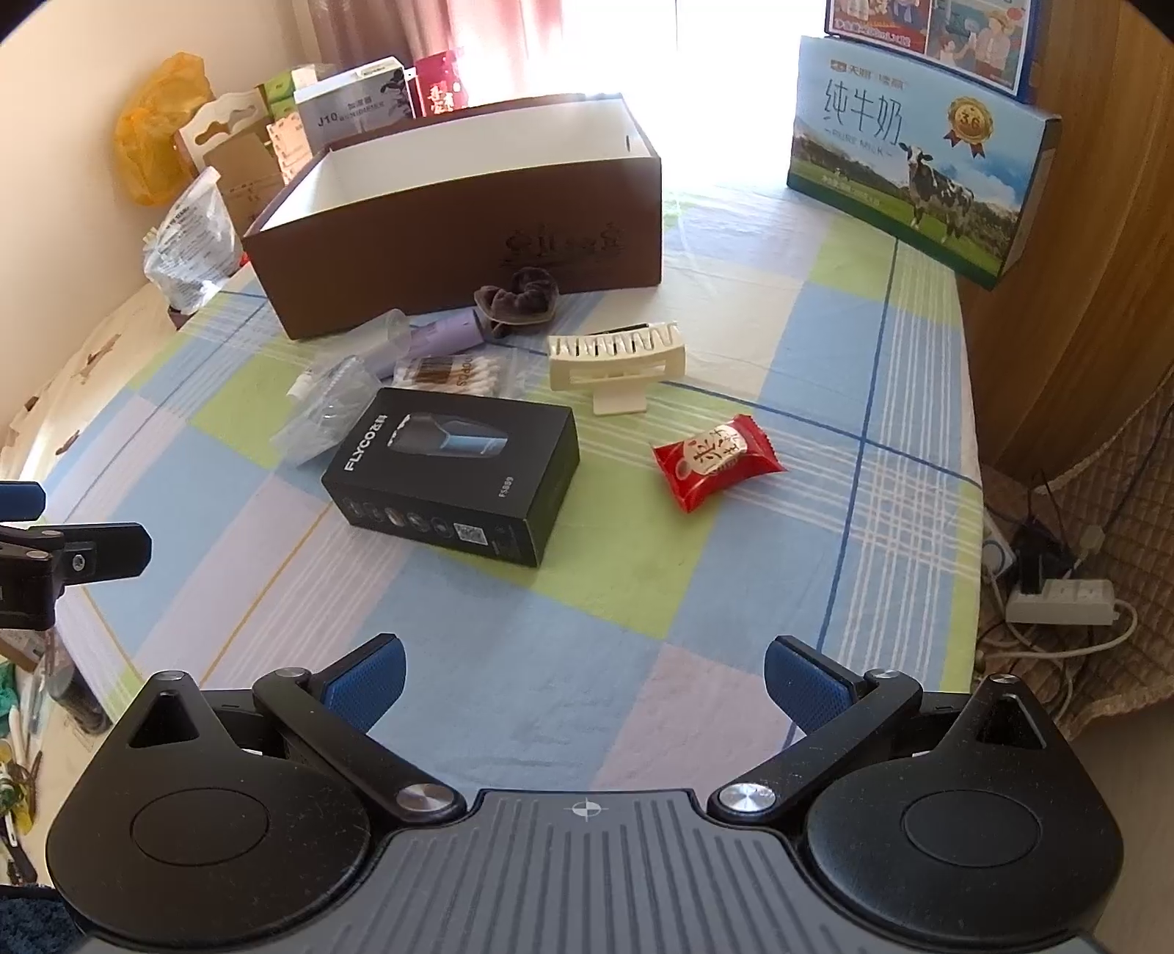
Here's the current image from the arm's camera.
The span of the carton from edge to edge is 88 mm.
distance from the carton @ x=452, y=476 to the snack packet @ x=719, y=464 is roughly 141 mm
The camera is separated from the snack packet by 289 mm.
